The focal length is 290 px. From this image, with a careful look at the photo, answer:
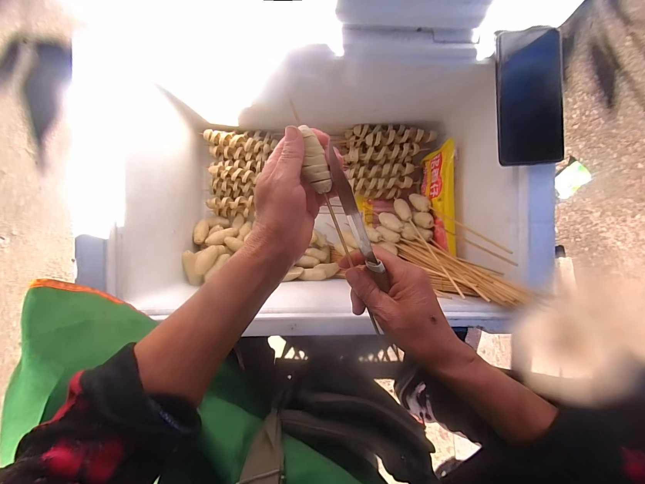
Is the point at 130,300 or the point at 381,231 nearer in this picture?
the point at 130,300

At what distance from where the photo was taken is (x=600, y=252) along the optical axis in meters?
0.88

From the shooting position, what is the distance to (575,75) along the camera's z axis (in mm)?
923

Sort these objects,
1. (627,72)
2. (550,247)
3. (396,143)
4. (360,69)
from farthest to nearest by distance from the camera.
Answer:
(627,72), (396,143), (360,69), (550,247)

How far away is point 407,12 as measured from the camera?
0.34 metres

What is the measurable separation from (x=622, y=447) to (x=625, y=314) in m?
0.93

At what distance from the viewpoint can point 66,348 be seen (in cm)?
25.3

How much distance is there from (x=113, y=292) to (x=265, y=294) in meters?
0.22

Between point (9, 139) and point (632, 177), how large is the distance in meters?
1.69

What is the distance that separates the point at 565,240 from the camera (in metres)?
0.89

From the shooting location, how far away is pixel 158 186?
17.40 inches

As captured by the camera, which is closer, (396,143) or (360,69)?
(360,69)

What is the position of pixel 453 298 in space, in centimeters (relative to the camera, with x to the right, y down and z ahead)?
(18.7, 8.0, 41.5)

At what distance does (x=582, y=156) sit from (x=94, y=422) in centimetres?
127.0

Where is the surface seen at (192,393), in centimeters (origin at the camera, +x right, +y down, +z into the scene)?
(-10.4, 12.1, 23.2)

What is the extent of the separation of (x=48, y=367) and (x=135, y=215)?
20.2 centimetres

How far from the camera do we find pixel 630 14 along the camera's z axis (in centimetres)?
94.0

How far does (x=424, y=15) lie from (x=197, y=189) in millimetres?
477

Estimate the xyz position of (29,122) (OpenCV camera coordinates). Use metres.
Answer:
(-0.686, -0.280, 0.680)

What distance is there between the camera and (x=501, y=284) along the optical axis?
37.8 cm

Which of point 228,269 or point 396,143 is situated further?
point 396,143

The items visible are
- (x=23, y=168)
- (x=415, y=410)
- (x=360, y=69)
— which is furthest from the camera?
(x=23, y=168)

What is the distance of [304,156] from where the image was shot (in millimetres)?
269
